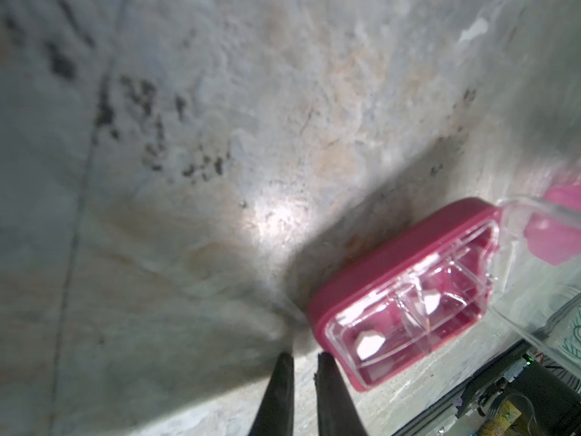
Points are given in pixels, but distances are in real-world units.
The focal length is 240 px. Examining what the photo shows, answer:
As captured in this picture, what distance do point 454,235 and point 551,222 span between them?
127mm

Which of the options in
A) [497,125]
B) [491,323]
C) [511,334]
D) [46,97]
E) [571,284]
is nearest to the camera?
[46,97]

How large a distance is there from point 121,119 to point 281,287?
0.058m

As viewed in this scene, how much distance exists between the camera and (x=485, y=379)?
0.900ft

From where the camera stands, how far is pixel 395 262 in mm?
77

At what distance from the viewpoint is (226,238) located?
0.213ft

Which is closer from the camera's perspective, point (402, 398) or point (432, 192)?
point (432, 192)

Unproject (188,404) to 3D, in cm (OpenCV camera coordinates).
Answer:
(-3.4, 5.8, 8.3)

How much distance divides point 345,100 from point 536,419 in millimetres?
436

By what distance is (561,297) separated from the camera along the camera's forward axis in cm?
31.8

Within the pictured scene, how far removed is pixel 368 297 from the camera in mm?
77

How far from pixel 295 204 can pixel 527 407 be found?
42.5 centimetres

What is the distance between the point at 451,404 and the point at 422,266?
304 millimetres

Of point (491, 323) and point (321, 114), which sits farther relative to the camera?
point (491, 323)

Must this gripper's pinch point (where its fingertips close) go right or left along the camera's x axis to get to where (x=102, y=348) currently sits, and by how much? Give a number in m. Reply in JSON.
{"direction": "left", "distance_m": 0.052}

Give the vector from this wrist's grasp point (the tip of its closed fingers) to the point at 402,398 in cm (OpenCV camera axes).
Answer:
(8.4, 8.3, 9.4)

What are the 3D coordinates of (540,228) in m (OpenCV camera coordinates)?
(0.158, 0.006, 0.144)

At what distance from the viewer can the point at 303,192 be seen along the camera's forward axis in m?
0.068

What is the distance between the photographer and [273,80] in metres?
0.054

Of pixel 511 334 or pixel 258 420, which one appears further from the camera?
pixel 511 334

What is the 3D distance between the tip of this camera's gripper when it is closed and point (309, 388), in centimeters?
3.2

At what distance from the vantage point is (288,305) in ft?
0.279

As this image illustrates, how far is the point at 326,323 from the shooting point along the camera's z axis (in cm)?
7.6

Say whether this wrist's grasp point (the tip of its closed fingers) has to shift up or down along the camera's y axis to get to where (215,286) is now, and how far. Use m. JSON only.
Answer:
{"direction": "up", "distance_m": 0.034}

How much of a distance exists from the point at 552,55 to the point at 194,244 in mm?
140

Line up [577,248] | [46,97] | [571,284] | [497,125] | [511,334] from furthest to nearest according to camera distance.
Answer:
1. [571,284]
2. [511,334]
3. [577,248]
4. [497,125]
5. [46,97]

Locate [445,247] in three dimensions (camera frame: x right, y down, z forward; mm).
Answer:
(51, 9, 77)
